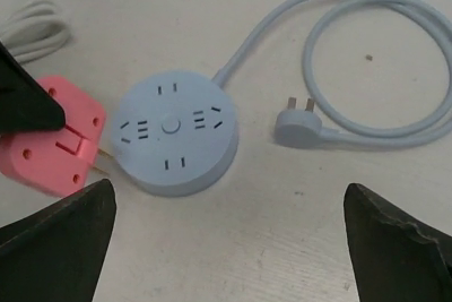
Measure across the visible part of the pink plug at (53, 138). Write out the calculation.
Real span ≈ 6.6 cm
Edge pixels: (30, 185), (78, 88)
Apparent span = √((78 − 30)² + (185 − 88)²) = 108 px
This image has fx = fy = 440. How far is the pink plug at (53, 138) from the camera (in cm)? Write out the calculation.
Depth = focal length × real span ÷ apparent span = 440 × 6.6 ÷ 108 = 26.9 cm
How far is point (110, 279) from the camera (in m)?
0.336
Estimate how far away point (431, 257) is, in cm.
8.5
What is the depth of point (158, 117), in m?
0.355
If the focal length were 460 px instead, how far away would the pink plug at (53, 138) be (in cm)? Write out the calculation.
Depth = focal length × real span ÷ apparent span = 460 × 6.6 ÷ 108 = 28.1 cm
